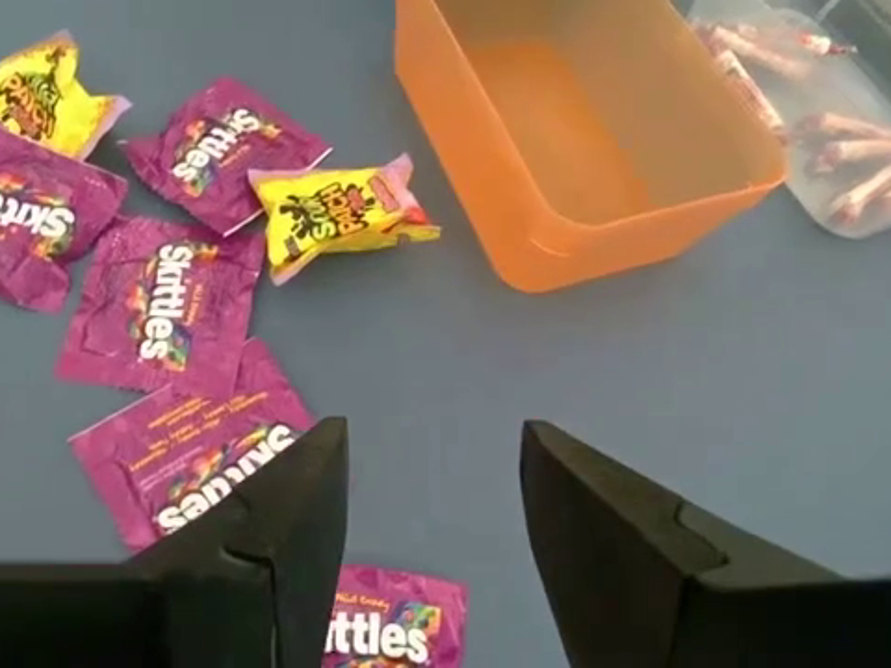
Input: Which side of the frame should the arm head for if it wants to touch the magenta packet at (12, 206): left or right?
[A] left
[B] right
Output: A
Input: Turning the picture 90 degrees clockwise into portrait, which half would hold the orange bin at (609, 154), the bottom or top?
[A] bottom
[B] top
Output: A
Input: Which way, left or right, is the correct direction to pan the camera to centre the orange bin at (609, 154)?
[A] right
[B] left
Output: A
